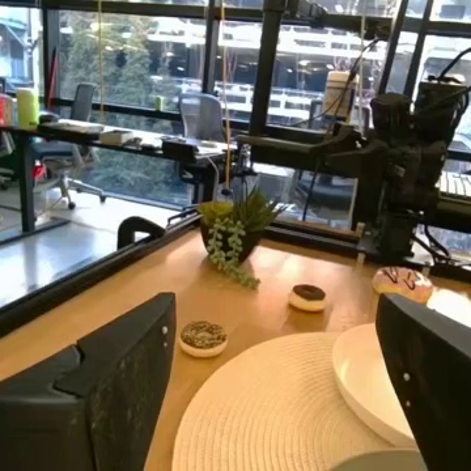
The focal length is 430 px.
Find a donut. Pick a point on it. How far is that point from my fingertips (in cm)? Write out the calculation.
Where the fingertips would meet: pixel (281, 314), depth ≈ 11.0 cm
Donut: pixel (306, 298), depth ≈ 54.8 cm
Forward = object depth - fingertip depth = 54.8 - 11.0 = 43.8 cm
Right of the fingertips ≈ 7.3 cm
Down from the fingertips ≈ 5.6 cm
Distance = √(forward² + right² + down²) = √(43.8² + 7.3² + 5.6²) = 44.8 cm
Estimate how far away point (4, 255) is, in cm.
278.0
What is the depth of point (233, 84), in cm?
339.3
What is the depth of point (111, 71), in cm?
398.0
